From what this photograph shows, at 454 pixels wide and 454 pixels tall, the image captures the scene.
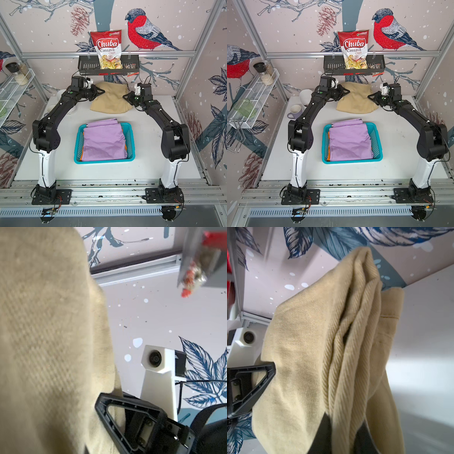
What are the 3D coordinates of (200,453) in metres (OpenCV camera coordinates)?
(0.091, 0.120, 0.281)

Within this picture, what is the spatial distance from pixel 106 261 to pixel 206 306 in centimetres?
32.5

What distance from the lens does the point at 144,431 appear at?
0.233 metres

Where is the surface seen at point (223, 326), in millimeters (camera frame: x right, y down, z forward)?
(292, -43, 679)

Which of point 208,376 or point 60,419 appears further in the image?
point 208,376

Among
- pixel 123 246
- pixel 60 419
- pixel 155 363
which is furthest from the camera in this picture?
pixel 123 246

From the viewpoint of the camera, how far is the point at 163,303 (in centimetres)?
70.5

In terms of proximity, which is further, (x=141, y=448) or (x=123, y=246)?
(x=123, y=246)

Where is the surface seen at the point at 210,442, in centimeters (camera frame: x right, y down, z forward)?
(10.2, 10.7, 28.1)

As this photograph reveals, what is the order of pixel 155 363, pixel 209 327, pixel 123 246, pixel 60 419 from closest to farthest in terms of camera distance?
pixel 60 419, pixel 155 363, pixel 123 246, pixel 209 327

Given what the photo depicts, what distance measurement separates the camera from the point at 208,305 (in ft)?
2.236

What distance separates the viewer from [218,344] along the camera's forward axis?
684 mm

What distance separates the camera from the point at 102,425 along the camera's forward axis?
0.696ft

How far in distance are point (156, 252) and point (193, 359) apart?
0.330 metres

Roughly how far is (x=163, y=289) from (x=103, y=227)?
1.045 ft

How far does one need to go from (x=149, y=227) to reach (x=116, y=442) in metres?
0.460

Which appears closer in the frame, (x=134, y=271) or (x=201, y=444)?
(x=201, y=444)

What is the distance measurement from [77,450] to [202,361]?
678 mm

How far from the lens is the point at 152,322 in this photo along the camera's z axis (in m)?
0.717

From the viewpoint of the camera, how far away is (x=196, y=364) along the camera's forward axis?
69.9cm

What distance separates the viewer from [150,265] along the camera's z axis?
26.93 inches

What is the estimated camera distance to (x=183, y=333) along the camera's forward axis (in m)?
0.700

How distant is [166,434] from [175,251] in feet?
1.918
